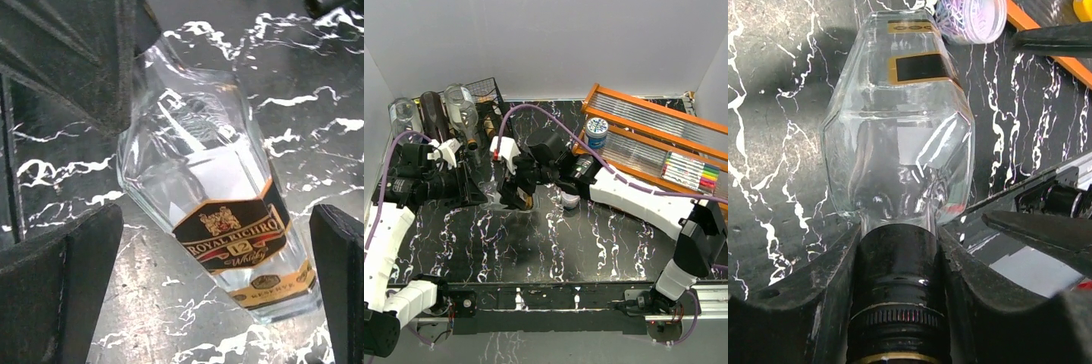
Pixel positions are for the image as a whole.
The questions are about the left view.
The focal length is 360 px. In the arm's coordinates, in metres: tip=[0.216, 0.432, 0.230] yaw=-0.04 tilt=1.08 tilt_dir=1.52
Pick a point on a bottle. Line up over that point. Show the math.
Bottle: pixel (215, 207)
Where the gripper would land: (216, 215)
Offset right in the picture ≈ 0.000 m
Offset up in the picture ≈ 0.003 m
Picture right, in the arm's axes = (cos(yaw), sin(yaw)) = (cos(-0.04), sin(-0.04)) = (0.999, -0.040)
Picture up, in the arm's axes = (-sin(yaw), cos(yaw)) = (0.040, 0.999)
Move = offset right · picture right + offset up · picture up = 0.000 · (0.999, -0.040) + 0.003 · (0.040, 0.999) = (0.000, 0.003) m
New position = tip + move = (0.216, 0.432) + (0.000, 0.003) = (0.216, 0.435) m
Distance to move = √(0.000² + 0.003²) = 0.003 m
Already lined up (within 0.02 m)? 0.003 < 0.02, so yes
